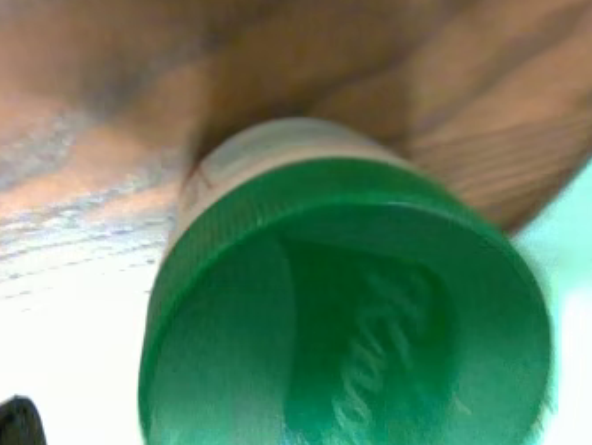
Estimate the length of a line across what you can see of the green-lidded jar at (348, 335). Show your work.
Actual span ≈ 6.0 cm
Edges: (146, 335), (550, 335)
Span in the image = 550 − 146 = 404 px
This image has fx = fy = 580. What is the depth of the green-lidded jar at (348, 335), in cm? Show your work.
Depth = focal length × actual span ÷ span in the image = 580 × 6.0 ÷ 404 = 8.6 cm
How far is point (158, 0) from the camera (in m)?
0.141
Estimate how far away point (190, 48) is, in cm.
14.6
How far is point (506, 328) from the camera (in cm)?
8.6
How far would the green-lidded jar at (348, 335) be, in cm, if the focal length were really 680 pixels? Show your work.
Depth = focal length × actual span ÷ span in the image = 680 × 6.0 ÷ 404 = 10.1 cm
